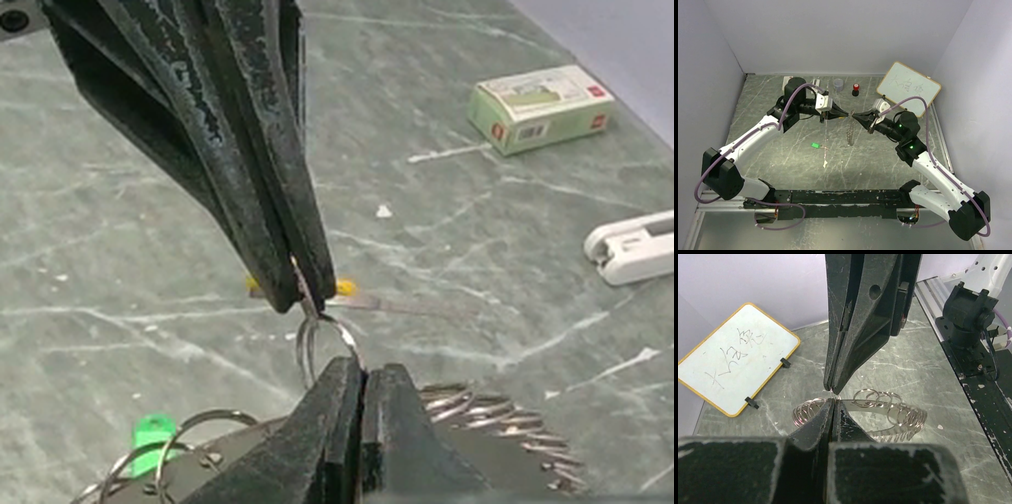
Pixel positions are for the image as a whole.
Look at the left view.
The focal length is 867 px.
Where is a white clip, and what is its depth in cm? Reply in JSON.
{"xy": [655, 246], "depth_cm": 60.9}
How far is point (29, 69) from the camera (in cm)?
65.9
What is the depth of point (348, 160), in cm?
65.4
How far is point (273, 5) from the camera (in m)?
0.146
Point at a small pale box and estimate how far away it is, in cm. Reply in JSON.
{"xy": [540, 108], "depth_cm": 68.9}
